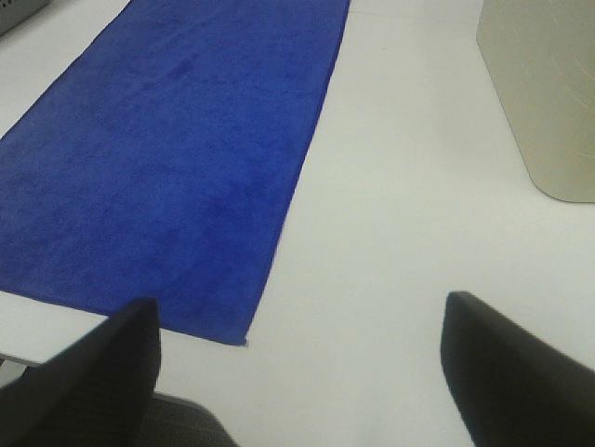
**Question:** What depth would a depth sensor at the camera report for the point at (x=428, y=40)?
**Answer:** 23.7 in

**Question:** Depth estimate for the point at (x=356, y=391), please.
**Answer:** 13.4 in

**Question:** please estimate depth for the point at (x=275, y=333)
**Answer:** 14.5 in

